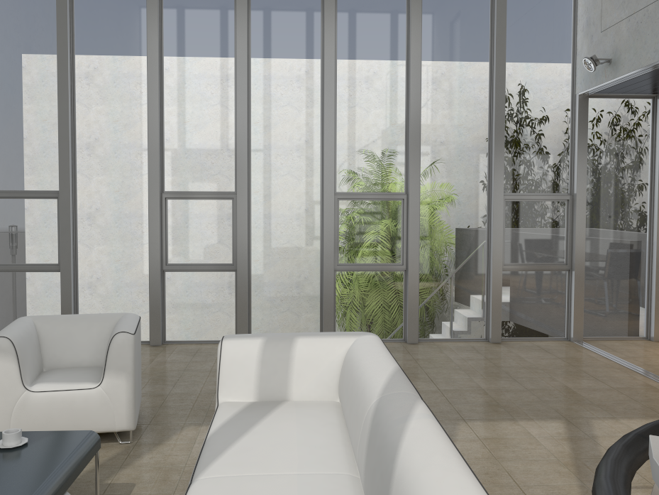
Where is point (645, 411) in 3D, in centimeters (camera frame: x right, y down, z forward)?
(228, 118, 456)

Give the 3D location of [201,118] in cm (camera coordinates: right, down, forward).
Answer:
(-135, -137, 664)

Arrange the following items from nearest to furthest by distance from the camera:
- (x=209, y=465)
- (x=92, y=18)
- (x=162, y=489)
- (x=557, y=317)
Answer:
(x=209, y=465)
(x=162, y=489)
(x=92, y=18)
(x=557, y=317)

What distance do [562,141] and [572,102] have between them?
0.43m

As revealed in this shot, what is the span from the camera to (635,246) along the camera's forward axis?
7013 mm

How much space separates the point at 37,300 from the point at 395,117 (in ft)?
14.0

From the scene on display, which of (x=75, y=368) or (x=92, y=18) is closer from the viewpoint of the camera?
(x=75, y=368)

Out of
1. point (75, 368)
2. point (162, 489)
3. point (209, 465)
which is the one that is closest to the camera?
point (209, 465)

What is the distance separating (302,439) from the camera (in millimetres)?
2908

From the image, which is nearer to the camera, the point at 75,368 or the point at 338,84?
the point at 75,368

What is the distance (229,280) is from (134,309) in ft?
3.46

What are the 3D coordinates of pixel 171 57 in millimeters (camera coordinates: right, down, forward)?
(-1664, -1992, 6581)

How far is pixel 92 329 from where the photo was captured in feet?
14.0

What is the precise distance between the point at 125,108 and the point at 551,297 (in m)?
5.05

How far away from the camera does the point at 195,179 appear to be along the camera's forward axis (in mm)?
6674

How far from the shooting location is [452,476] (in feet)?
5.70

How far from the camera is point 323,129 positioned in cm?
662

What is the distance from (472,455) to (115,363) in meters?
2.20

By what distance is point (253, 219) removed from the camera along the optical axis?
674 centimetres

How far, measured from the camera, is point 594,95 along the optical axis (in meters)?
6.85

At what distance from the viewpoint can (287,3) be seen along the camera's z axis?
6.62 metres

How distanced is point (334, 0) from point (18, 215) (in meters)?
4.00

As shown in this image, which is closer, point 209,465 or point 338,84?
point 209,465
